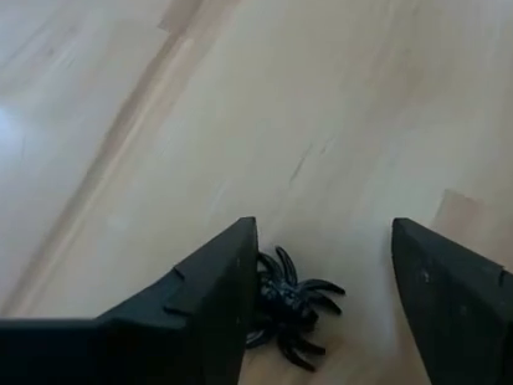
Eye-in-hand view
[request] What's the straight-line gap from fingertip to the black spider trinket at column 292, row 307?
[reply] 21 mm
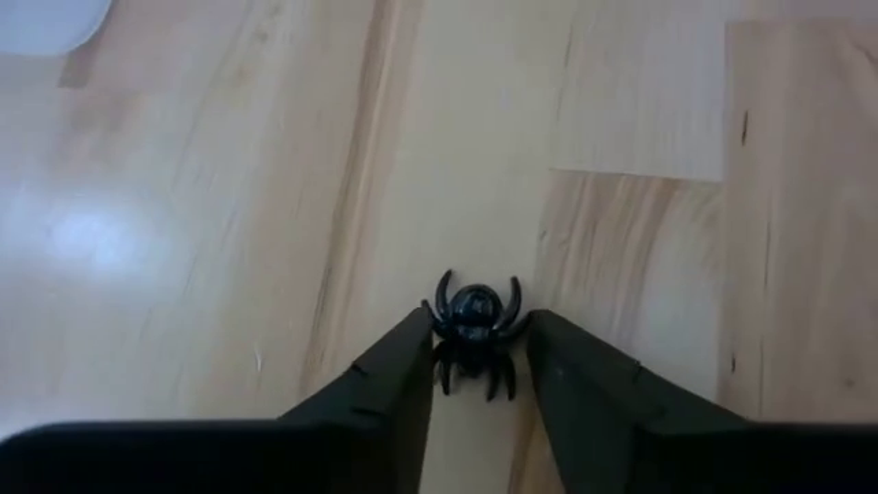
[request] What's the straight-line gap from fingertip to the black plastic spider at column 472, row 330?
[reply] 3 mm
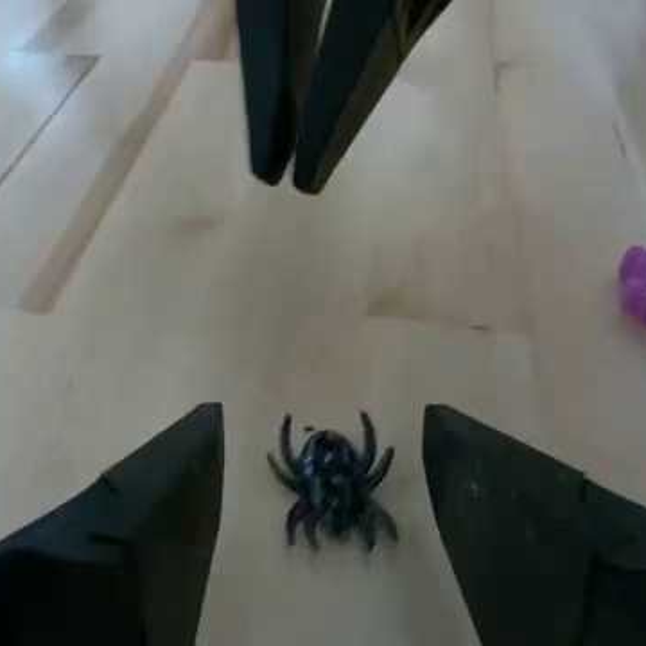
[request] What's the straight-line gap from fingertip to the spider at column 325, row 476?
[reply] 21 mm
